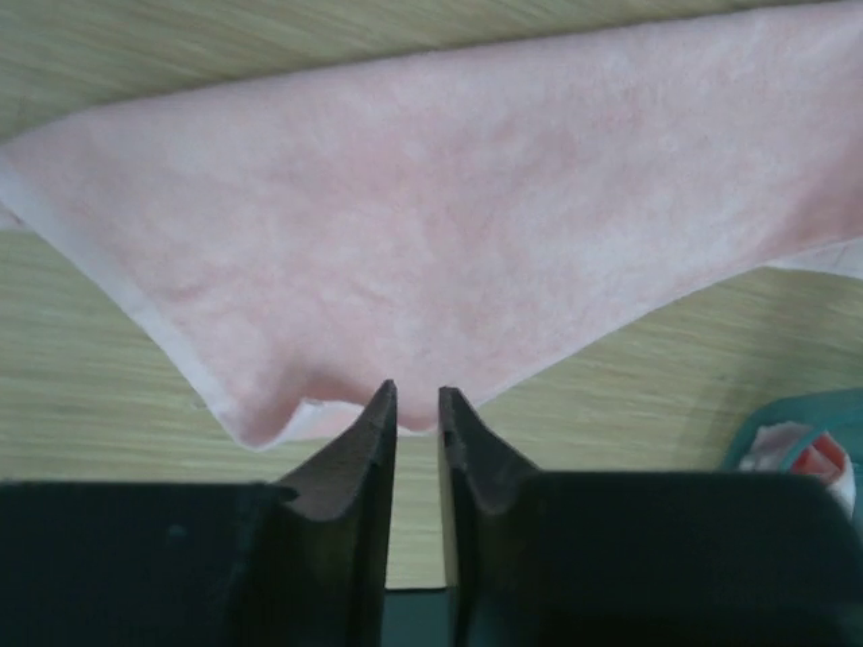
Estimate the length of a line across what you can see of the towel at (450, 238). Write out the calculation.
Actual size ≈ 24.1 cm
Endpoints: (422, 54), (475, 402)
Size in the image = sqrt((475 - 422)^2 + (402 - 54)^2) = 352 px
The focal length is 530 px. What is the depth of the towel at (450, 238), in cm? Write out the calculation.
Depth = focal length * actual size / size in the image = 530 * 24.1 / 352 = 36.3 cm
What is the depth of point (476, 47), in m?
0.305
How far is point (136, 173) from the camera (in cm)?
28.8
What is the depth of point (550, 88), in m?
0.321
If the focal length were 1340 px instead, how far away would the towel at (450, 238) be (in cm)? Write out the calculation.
Depth = focal length * actual size / size in the image = 1340 * 24.1 / 352 = 91.7 cm
